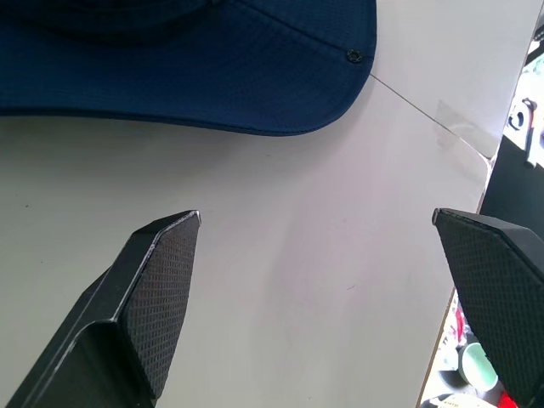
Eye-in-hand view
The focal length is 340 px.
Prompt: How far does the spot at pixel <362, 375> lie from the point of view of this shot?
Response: 189 mm

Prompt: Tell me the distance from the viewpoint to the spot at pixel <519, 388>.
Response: 66 mm

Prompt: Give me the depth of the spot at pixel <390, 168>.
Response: 245 mm

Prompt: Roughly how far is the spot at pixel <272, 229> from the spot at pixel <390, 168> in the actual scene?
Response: 110 mm

